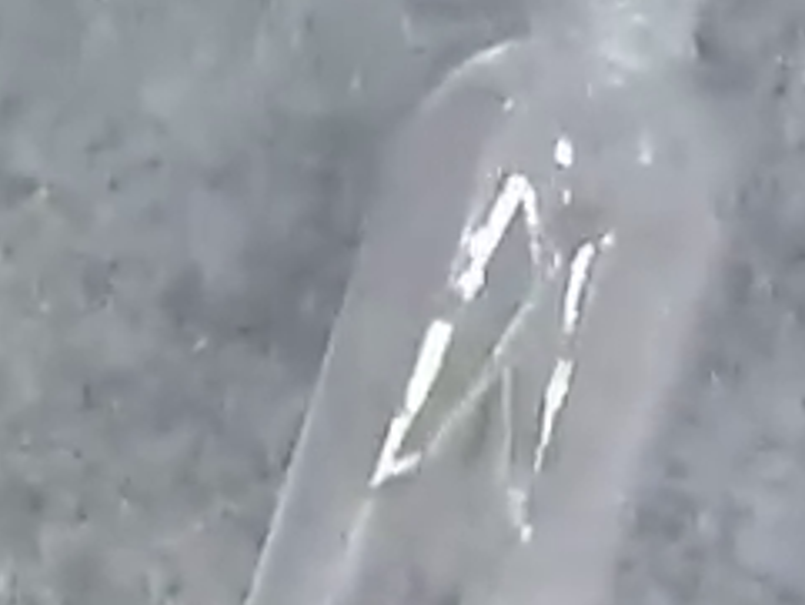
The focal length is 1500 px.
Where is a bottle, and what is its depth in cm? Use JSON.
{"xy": [536, 262], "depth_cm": 21.2}
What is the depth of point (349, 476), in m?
0.210
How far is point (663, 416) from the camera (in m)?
0.219
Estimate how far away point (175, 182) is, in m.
0.200
